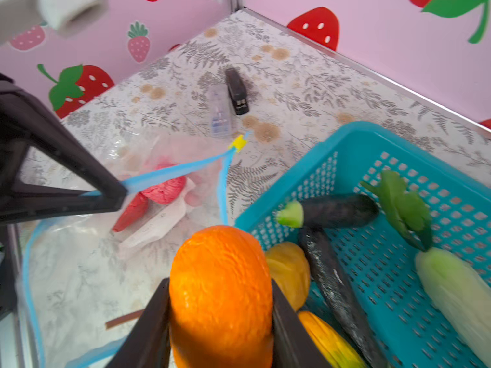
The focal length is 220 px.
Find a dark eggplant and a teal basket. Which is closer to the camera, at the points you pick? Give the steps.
Dark eggplant: at (330, 276), depth ≈ 25.6 cm
Teal basket: at (464, 203), depth ≈ 22.1 cm
Comparison: 22.1 < 25.6
Answer: teal basket
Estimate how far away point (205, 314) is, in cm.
7.0
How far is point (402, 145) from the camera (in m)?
0.246
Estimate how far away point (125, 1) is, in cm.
52.5
